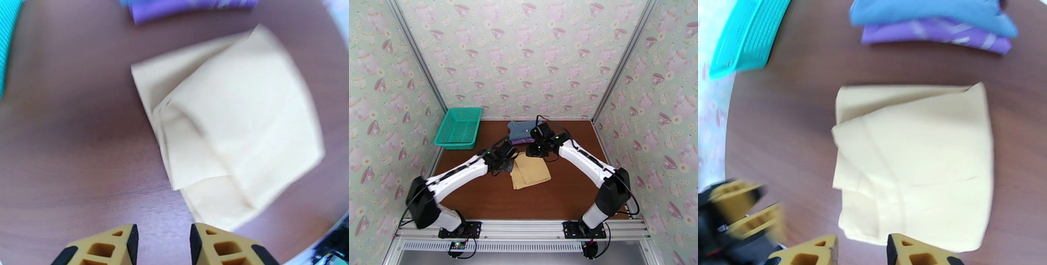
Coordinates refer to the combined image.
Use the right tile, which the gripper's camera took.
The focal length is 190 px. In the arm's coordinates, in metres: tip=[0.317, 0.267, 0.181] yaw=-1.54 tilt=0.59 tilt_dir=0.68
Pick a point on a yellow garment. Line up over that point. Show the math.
Yellow garment: at (916, 165)
Spot straight below the gripper: (914, 181)
Error right in the image: about 0.003 m
Error up in the image: about 0.020 m
Image right, in the arm's axes = (cos(yaw), sin(yaw)) = (cos(-1.54), sin(-1.54)) = (0.031, -1.000)
Image up, in the arm's axes = (-sin(yaw), cos(yaw)) = (1.000, 0.031)
Move = error right * image right + error up * image up = 0.003 * (0.031, -1.000) + 0.020 * (1.000, 0.031) = (0.020, -0.002) m
Target = tip + move = (0.317, 0.267) + (0.020, -0.002) = (0.337, 0.265) m
Distance to move = sqrt(0.020^2 + (-0.002)^2) = 0.02010 m
Lined up before moving (within 0.02 m)? 0.02010 >= 0.02, so no
